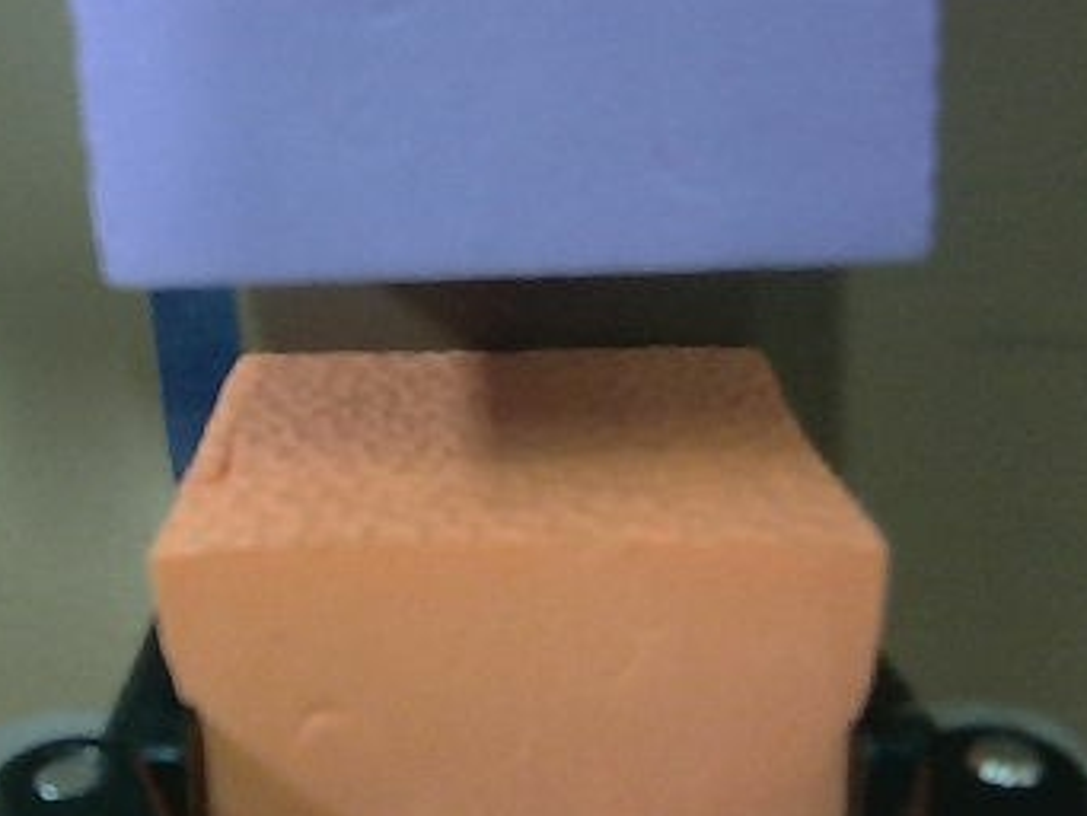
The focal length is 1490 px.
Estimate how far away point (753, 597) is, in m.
0.119
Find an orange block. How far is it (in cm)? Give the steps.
Position in the image: (524, 619)
Edges: (180, 691), (865, 691)
Apparent span = 865 - 180 = 685 px
Actual span: about 5.6 cm
Depth = focal length * actual span / apparent span = 1490 * 5.6 / 685 = 12.2 cm
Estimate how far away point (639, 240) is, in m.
0.105
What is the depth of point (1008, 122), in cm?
16.2
